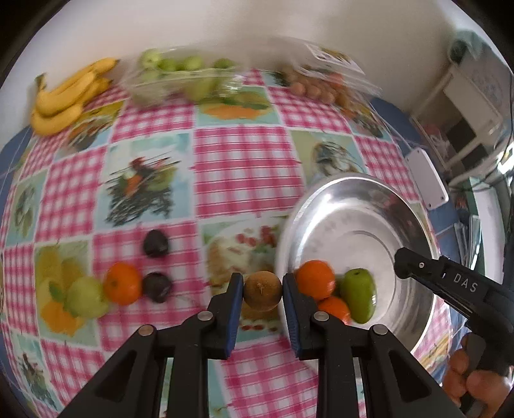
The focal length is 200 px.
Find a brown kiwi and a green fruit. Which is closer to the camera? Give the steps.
Brown kiwi: at (262, 294), depth ≈ 10.7 cm
Green fruit: at (358, 295), depth ≈ 15.5 cm
Depths: 10.7 < 15.5
Closer: brown kiwi
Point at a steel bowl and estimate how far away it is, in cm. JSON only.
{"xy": [398, 205], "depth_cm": 21.3}
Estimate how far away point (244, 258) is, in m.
0.18
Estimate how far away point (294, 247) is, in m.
0.17
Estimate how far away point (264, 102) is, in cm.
26.0
